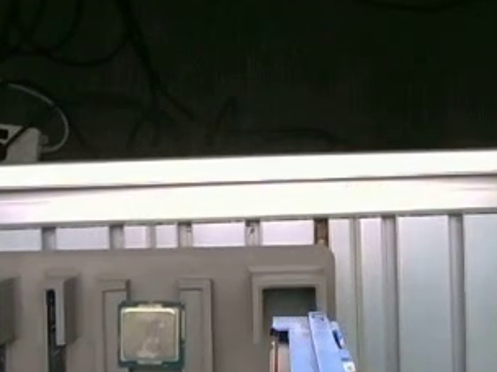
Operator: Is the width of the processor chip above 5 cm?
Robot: nope
